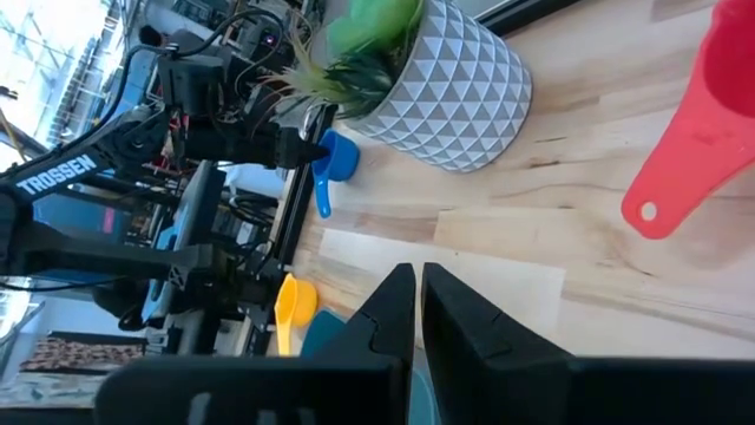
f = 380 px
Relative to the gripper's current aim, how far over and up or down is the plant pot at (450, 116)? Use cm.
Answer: right 4.3 centimetres, up 2.3 centimetres
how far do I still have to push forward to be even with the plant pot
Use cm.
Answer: 22.1 centimetres
